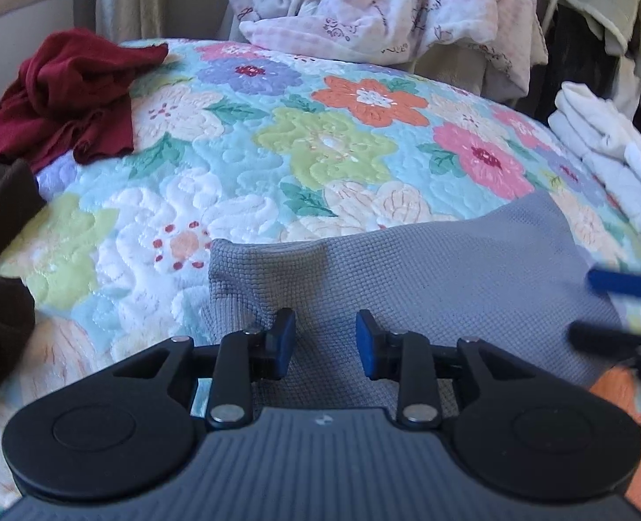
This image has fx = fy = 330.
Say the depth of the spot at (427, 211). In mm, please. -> 275 mm.
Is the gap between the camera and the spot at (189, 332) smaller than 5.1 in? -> No.
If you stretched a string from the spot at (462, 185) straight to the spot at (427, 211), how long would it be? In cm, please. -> 7.2 cm.
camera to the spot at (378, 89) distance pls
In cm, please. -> 46.1 cm.
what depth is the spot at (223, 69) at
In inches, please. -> 16.1 in.
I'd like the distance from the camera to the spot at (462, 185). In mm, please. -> 310 mm.
